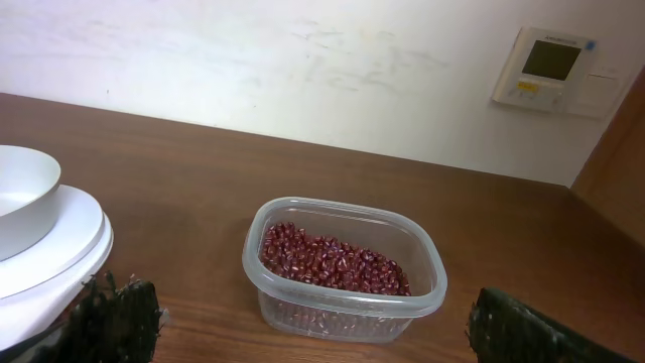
**How far left or right of the fingertips is the bowl at pixel (30, 169)?
a) right 25.7 centimeters b) left 25.7 centimeters**
b

**Still short of the bowl at pixel (30, 169) after the jaws advance 30 centimeters straight ahead?
a) No b) Yes**
a

